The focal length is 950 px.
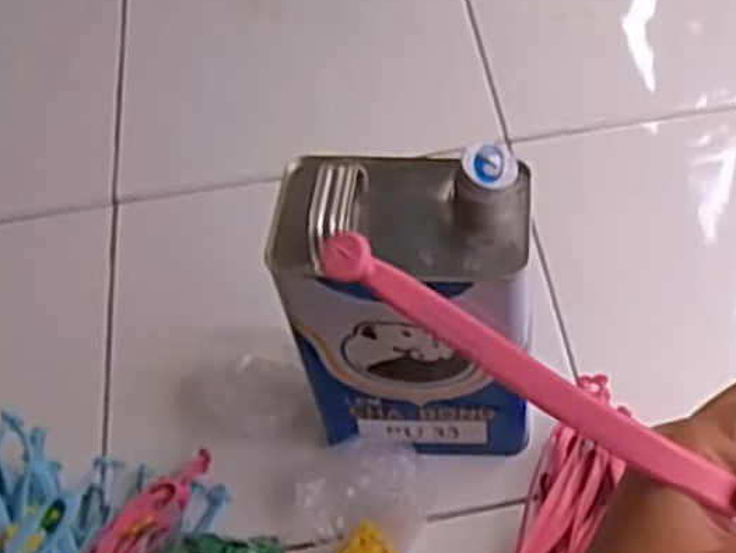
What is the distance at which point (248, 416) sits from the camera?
797mm

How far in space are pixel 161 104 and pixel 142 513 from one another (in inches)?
19.38

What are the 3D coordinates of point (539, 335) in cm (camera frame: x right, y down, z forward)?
(14.8, 5.1, 80.3)

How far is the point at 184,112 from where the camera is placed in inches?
42.16

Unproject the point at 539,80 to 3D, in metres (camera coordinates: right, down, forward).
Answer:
(0.189, -0.214, 1.029)

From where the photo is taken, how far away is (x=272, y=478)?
2.560 ft

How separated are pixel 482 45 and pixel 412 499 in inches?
22.19

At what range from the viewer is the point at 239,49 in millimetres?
1122

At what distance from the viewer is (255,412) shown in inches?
31.26

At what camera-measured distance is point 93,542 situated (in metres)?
0.71

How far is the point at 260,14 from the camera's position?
1141 mm

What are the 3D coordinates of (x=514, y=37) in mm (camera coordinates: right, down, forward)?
(169, -273, 1080)

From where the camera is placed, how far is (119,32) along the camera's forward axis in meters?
1.14

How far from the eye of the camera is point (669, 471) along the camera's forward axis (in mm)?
232

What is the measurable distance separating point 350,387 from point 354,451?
0.220 ft

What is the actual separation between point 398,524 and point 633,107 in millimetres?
530

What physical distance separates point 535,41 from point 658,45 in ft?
0.46

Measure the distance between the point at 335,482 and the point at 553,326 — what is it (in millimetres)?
233
